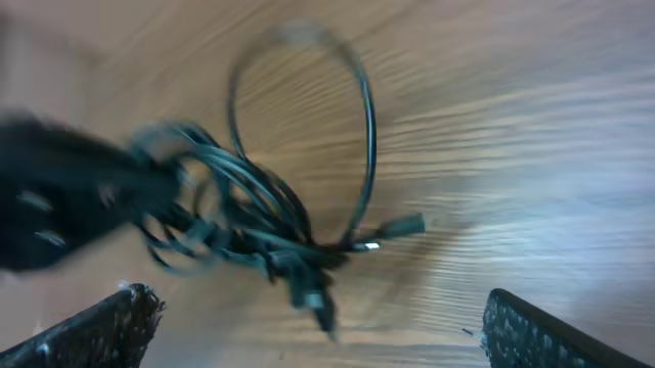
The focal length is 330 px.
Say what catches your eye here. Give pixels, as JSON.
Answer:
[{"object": "silvery plug", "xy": [374, 243]}, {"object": "cables", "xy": [246, 230]}]

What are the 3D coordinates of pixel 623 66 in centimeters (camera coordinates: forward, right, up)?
(19.1, 17.3, 6.7)

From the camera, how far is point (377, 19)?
314 millimetres

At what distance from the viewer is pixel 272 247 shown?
0.164m

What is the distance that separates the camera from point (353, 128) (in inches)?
12.02

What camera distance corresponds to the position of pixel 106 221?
0.165 meters

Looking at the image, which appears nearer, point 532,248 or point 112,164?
point 112,164

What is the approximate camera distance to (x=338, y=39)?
1.119 ft

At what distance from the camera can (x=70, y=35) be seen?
0.816 meters

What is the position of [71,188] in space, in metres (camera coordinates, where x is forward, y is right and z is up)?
(0.152, -0.117, -0.003)

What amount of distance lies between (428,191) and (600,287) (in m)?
0.113

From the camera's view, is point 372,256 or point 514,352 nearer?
point 514,352

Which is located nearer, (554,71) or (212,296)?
(554,71)

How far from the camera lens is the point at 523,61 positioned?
0.738ft

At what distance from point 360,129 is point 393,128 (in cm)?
3.3

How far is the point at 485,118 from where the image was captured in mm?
233

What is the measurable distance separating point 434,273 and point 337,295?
8.8 centimetres

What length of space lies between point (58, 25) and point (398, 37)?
88.9cm
